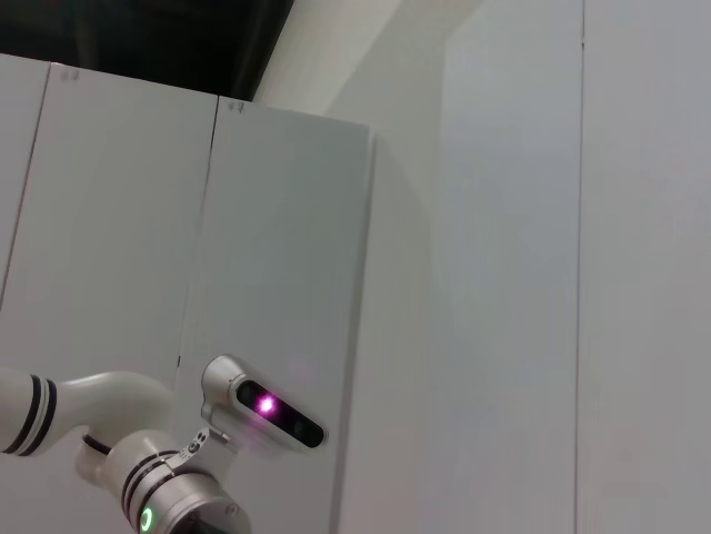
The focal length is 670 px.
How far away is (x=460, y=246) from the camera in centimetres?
104.0

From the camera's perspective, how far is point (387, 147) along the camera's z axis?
145.6 centimetres

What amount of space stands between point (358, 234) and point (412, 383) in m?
0.46

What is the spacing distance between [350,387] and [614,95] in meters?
0.90

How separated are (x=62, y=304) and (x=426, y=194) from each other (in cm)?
76.3

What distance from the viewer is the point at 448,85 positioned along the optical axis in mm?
1153

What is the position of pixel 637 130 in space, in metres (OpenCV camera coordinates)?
(0.285, -0.144, 0.705)

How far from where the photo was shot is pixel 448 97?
1.15 m

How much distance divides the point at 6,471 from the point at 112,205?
0.56 meters

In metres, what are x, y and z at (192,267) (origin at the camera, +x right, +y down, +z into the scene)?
(-0.362, -0.005, 1.434)

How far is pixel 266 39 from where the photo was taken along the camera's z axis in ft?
9.49

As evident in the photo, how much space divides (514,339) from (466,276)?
6.67 inches

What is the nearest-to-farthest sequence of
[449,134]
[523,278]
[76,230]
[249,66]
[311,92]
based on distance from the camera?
[523,278] < [449,134] < [76,230] < [311,92] < [249,66]

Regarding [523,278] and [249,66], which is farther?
[249,66]

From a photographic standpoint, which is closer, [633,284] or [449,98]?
[633,284]

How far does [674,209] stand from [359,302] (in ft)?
2.97

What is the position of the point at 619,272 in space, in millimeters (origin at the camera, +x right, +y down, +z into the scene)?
(267, 2, 704)

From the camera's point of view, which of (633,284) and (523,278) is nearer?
(633,284)

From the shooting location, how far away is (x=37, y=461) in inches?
51.56

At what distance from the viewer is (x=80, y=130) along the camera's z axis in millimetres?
1420

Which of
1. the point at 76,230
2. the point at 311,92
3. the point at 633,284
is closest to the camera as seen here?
the point at 633,284

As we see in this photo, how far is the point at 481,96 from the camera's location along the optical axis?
3.396ft

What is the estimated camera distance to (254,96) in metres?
3.20
